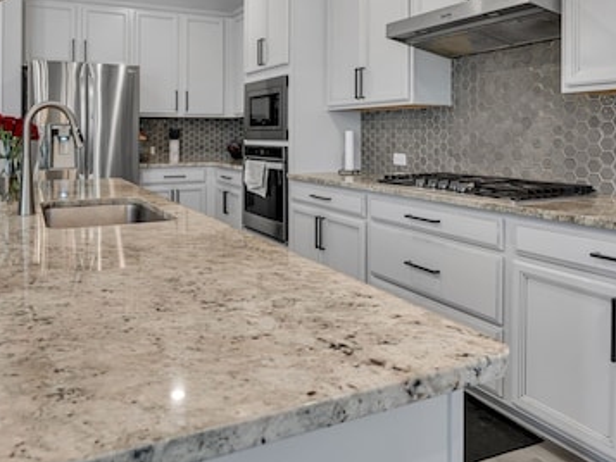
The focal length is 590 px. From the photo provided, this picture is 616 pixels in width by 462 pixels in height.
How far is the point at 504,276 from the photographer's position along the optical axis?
233 centimetres

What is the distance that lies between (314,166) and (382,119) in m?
0.55

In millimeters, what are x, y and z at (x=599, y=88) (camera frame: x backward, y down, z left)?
(-2288, -540, -1092)

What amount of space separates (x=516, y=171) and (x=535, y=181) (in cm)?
14

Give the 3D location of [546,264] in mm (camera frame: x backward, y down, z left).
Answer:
(-2152, 116, -835)

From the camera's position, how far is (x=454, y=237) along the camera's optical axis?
254cm

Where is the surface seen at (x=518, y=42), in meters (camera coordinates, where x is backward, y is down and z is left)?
(-2.84, -0.90, -0.99)

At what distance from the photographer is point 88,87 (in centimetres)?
441

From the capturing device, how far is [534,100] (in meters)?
2.87

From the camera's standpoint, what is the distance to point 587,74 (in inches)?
90.6

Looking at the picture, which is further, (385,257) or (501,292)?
(385,257)

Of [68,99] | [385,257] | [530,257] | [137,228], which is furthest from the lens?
[68,99]

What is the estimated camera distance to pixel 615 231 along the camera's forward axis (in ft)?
6.22

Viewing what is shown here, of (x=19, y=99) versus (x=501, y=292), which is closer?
(x=501, y=292)

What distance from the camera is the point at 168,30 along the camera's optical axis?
5062mm

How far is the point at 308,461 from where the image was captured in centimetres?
62

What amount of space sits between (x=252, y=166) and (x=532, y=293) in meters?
2.49

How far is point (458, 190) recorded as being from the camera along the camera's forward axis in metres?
2.64

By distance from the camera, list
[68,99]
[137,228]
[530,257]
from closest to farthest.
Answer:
[137,228] < [530,257] < [68,99]

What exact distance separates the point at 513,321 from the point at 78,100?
3.55 metres

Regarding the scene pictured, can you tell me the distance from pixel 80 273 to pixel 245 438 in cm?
64

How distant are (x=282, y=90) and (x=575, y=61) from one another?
1998mm

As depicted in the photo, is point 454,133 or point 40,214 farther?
point 454,133
